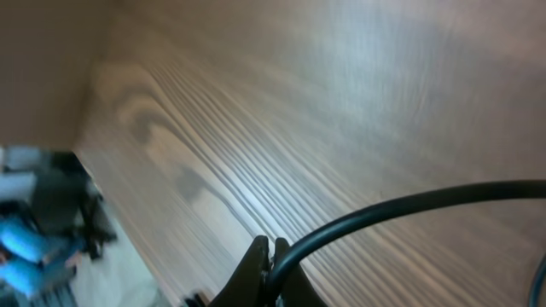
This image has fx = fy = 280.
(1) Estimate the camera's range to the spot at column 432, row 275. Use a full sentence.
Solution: From the lens, the spot at column 432, row 275 is about 190 millimetres away.
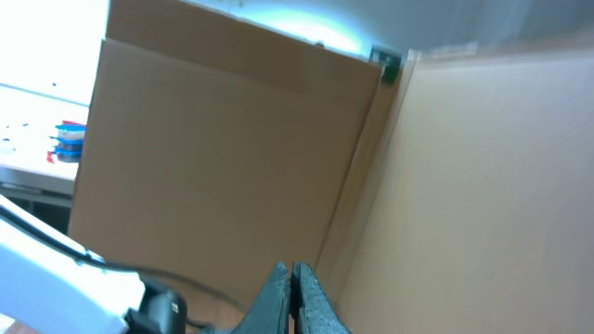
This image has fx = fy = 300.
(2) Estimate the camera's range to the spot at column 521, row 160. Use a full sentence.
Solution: From the lens, the spot at column 521, row 160 is about 464 millimetres away.
